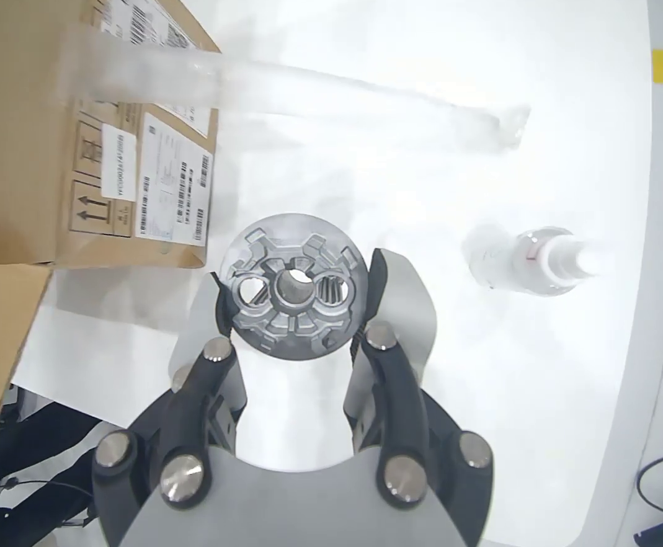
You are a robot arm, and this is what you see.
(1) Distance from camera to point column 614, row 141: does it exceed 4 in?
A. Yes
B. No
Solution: A. Yes
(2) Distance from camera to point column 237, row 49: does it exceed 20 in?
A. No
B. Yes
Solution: A. No
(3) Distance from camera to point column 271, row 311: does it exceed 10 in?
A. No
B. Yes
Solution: A. No
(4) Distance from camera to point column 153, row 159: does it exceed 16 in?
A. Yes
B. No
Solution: B. No
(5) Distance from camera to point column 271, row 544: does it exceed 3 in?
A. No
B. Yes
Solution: A. No
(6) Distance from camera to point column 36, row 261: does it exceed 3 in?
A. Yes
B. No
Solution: A. Yes
